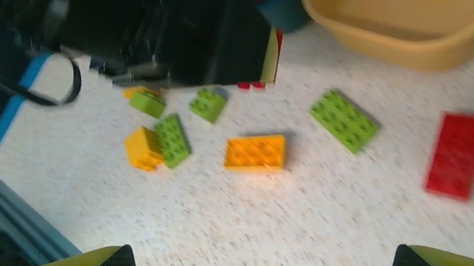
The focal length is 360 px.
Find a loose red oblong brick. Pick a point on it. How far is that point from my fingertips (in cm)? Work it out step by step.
Where the fingertips would meet: at (263, 263), depth: about 9.3 cm
Loose red oblong brick: at (458, 155), depth: about 26.1 cm
Forward = object depth - fingertip depth = 26.1 - 9.3 = 16.8 cm
Right of the fingertips: about 14.6 cm
Down from the fingertips: about -1.7 cm
Straight-line distance = sqrt(forward^2 + right^2 + down^2) = sqrt(16.8^2 + 14.6^2 + (-1.7)^2) = 22.3 cm
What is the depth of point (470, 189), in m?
0.251
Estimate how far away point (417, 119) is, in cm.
30.3
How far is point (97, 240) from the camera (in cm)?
43.5
